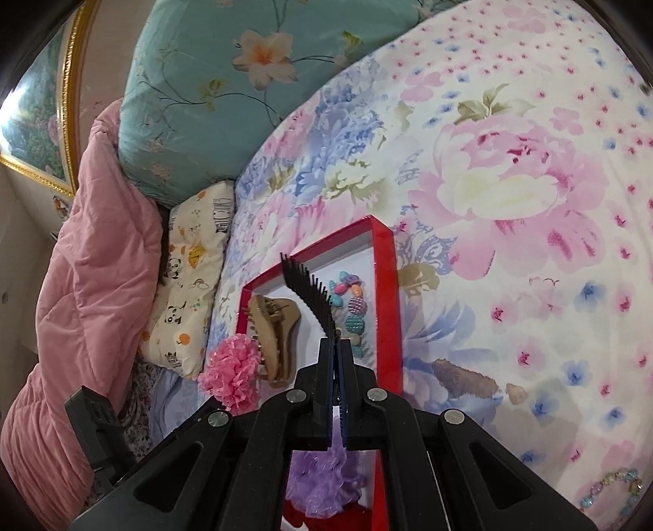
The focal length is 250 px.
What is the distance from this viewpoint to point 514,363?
4.08 inches

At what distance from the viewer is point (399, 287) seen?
0.175 metres

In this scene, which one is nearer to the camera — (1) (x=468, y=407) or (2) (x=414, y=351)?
(1) (x=468, y=407)

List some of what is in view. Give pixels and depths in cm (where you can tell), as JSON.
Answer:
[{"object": "black comb", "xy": [312, 302]}, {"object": "bead bracelet", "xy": [612, 488]}, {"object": "box", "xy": [386, 294], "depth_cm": 15.9}, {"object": "purple scrunchie", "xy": [326, 486], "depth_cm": 12.7}]

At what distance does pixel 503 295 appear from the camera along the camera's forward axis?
117 millimetres

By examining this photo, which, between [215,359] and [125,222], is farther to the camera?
[125,222]

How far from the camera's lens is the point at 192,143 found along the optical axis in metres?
0.398

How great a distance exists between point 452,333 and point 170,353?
0.516 metres

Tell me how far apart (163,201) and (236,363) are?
2.050ft

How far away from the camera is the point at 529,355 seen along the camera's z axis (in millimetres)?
98

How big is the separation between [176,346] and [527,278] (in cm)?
55.0

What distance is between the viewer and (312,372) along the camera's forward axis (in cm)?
9.9

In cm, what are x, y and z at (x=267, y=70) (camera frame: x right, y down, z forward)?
(-9.5, -31.3, 26.7)

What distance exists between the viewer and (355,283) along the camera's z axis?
20.6 centimetres

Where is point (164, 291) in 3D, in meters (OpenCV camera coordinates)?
(-0.419, 0.026, 0.531)

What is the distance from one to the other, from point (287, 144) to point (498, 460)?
41.6cm

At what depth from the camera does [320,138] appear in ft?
1.026

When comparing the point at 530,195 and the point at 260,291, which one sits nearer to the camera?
the point at 530,195
